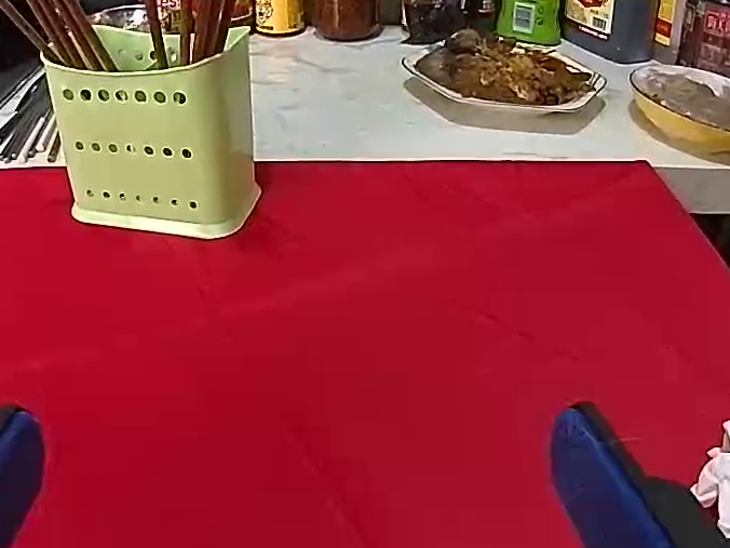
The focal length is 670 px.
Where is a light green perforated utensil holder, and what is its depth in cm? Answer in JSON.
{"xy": [156, 147], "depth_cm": 45.2}
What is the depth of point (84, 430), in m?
0.33
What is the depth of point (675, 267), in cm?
42.7
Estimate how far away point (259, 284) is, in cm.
43.6
